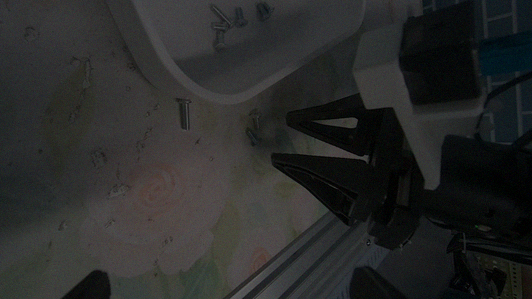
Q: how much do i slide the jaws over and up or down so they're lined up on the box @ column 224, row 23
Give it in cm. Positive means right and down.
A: (-1, -6)
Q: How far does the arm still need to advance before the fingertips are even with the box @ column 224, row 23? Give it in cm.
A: 17
